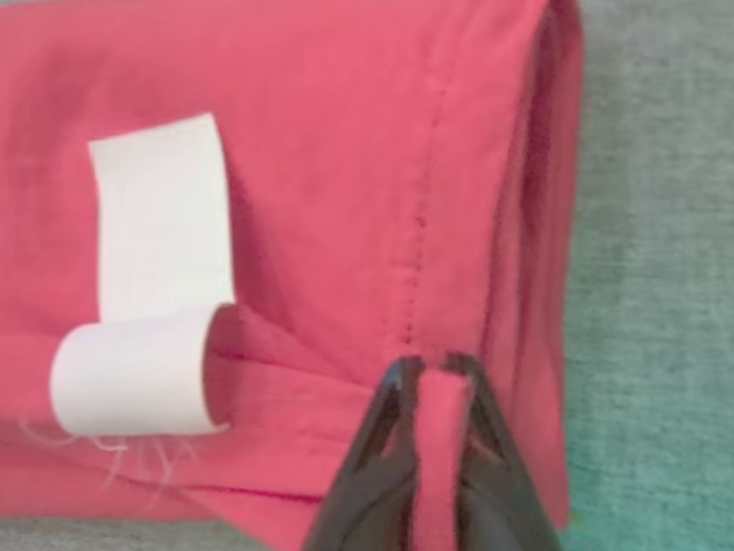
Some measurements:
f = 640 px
Operator: How long would a straight line from the spot at pixel (163, 533) to the spot at pixel (395, 135) be (centimeters)?
Robot: They're about 9.5 cm apart.
Operator: How far off is the spot at pixel (496, 40) from whoever took this picture (centimeters)?
Robot: Roughly 10.4 cm from the viewpoint.
Operator: Can you tell how far the spot at pixel (395, 135) is from the camera (centimeters)?
Robot: The depth is 10.9 cm.
Operator: Is the spot at pixel (163, 533) located more distant from the camera compared to the spot at pixel (726, 187)? Reply YES or NO.
Robot: YES
Operator: What is the distance between the camera and the spot at pixel (381, 277) (centimeters)?
Robot: 10.8 cm, roughly.
Operator: The spot at pixel (502, 87) closer than 20 cm to the lens? Reply YES or NO.
Robot: YES
Operator: How far is the spot at pixel (478, 152) from where the picture was taken (centimeters)?
Robot: Around 10.1 cm.
Operator: How far are the spot at pixel (502, 87) and the spot at pixel (496, 40) from each other (centimeters)?
Robot: Roughly 0.9 cm.
